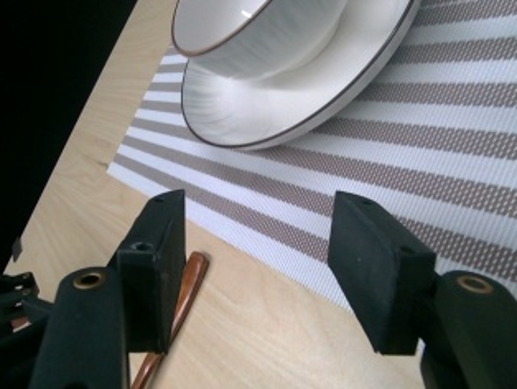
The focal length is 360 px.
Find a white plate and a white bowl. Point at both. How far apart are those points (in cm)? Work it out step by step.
White plate: at (244, 114), depth ≈ 25.6 cm
White bowl: at (249, 37), depth ≈ 17.5 cm
Gap across the image ≈ 2.1 cm
Depth gap = 25.6 - 17.5 = 8.1 cm
Total distance = sqrt(gap across the image^2 + depth gap^2) = sqrt(2.1^2 + 8.1^2) = 8.4 cm
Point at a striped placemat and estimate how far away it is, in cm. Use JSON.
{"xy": [448, 144], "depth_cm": 15.9}
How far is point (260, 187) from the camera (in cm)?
23.1
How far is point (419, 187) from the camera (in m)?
0.162
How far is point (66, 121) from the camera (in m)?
1.084
